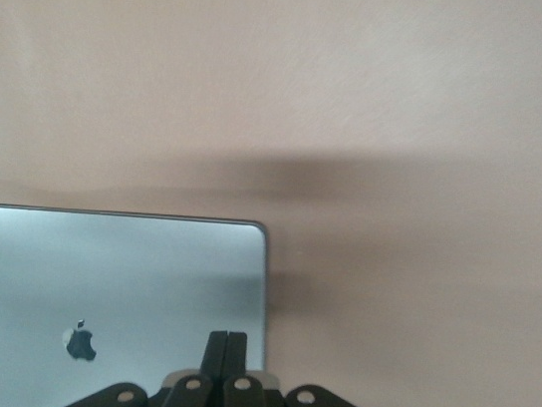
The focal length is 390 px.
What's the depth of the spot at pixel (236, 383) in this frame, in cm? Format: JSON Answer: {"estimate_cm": 11.5}
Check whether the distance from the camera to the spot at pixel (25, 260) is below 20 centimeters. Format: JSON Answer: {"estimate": false}
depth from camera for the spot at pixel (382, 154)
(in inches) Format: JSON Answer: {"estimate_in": 9.6}
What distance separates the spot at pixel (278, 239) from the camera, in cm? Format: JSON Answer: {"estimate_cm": 26.6}
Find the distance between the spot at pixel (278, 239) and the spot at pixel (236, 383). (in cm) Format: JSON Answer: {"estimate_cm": 15.5}
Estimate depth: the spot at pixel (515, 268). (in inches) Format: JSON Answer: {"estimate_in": 9.6}
